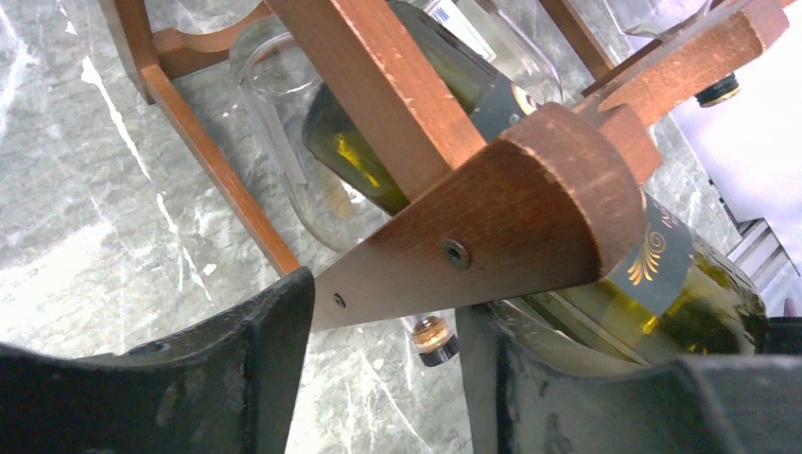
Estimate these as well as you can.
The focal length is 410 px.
**What distance lies between the rail located at (530, 208) and the tips of the gripper? I need it in millimetres. A rough figure will do.**
Approximately 88 millimeters

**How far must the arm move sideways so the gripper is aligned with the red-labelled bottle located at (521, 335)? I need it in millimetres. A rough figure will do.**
I can't see the red-labelled bottle here.

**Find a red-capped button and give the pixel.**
I don't see any red-capped button in this image.

